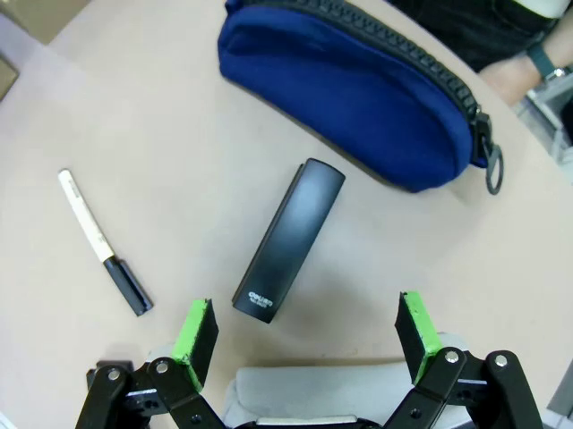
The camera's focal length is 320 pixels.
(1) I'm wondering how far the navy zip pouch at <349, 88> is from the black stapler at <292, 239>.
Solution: about 11.5 centimeters
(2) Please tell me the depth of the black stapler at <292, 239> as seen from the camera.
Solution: about 20.6 centimeters
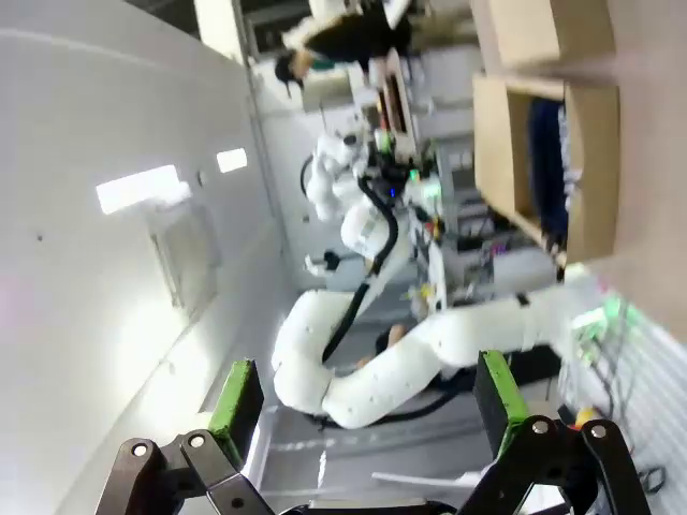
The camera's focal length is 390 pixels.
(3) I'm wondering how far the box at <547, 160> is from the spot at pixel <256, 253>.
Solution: about 433.5 centimeters
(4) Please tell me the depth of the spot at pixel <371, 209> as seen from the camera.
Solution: about 91.9 centimeters
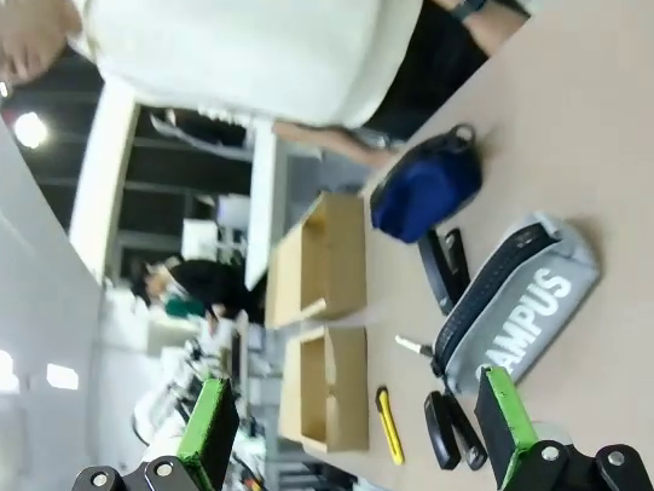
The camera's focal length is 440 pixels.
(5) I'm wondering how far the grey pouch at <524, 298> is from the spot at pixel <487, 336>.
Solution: about 5.6 centimeters
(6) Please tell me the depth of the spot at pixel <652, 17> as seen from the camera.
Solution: about 29.6 centimeters
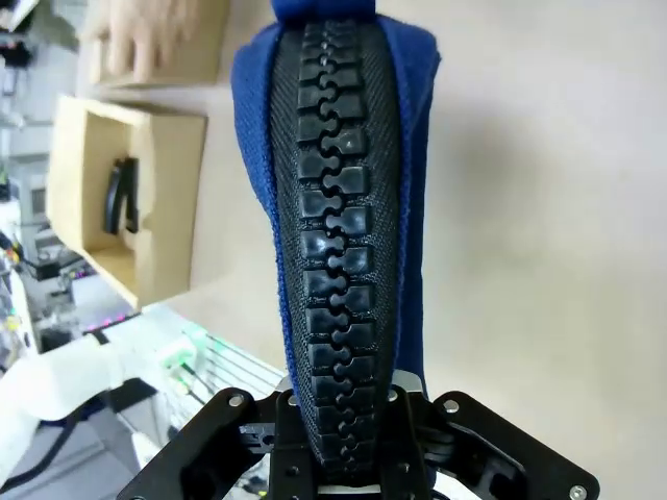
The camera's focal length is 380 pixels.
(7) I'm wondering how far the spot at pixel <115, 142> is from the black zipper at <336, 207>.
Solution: about 55.8 centimeters
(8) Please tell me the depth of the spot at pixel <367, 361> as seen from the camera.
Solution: about 7.7 centimeters
